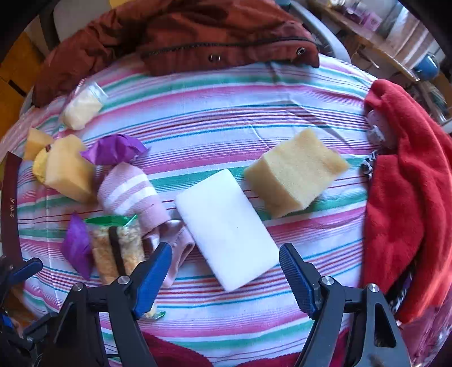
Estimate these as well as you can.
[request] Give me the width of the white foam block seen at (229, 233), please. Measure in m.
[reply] about 0.057 meters
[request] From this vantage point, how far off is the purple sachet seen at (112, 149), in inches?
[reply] about 5.1 inches
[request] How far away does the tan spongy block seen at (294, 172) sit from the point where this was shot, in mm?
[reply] about 135 millimeters
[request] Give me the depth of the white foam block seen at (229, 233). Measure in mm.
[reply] about 142 millimeters
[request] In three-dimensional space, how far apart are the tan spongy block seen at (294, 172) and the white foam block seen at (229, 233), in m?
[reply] about 0.074 meters
